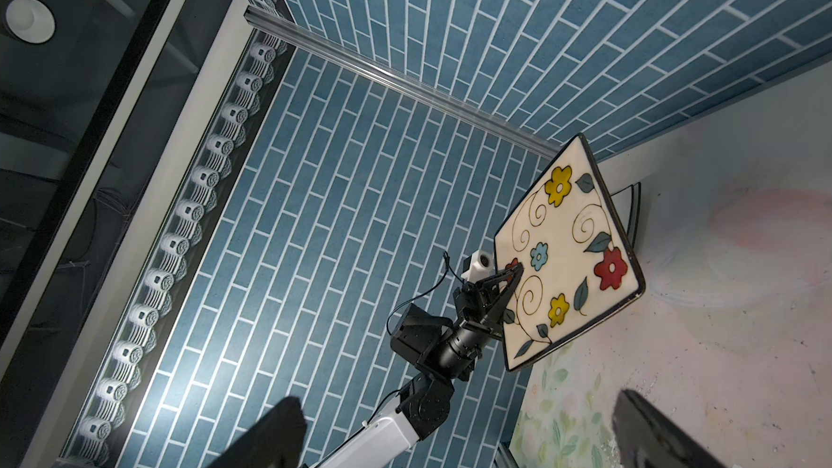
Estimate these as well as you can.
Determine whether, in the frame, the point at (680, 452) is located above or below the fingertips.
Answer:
below
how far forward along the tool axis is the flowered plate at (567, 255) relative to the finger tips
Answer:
23.9 centimeters
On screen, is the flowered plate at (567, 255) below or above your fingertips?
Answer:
above
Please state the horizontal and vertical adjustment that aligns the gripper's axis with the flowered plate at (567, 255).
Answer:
13.0 centimeters to the right, 9.7 centimeters down
